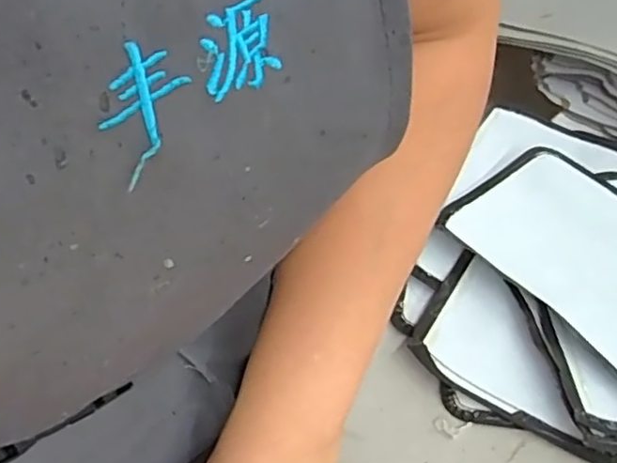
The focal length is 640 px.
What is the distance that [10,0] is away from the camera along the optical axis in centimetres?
10.3

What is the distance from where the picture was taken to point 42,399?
16.6 cm

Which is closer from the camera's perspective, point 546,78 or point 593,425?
point 593,425

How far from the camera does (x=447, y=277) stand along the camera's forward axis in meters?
0.445

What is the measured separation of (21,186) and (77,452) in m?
0.190

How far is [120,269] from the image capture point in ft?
0.460

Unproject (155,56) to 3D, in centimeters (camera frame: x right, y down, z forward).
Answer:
(-2.7, -3.1, 11.7)

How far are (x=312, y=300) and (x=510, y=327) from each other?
0.640ft

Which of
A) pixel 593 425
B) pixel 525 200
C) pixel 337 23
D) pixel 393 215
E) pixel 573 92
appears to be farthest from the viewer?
pixel 573 92

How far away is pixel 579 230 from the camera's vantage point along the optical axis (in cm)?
44.9

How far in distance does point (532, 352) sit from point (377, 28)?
1.000 feet

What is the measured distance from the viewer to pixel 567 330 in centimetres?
39.8

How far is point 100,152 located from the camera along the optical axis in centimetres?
12.0

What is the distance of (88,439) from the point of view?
10.61 inches

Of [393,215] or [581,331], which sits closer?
[393,215]

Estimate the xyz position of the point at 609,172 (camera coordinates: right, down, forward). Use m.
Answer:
(0.245, -0.048, 0.511)

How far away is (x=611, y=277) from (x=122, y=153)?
383mm

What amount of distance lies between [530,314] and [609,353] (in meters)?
0.054

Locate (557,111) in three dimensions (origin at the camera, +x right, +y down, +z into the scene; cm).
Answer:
(23.2, -11.1, 59.1)

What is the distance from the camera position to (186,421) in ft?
0.983

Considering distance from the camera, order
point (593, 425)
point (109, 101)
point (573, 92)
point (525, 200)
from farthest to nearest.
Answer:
point (573, 92), point (525, 200), point (593, 425), point (109, 101)

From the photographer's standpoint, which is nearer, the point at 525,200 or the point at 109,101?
the point at 109,101
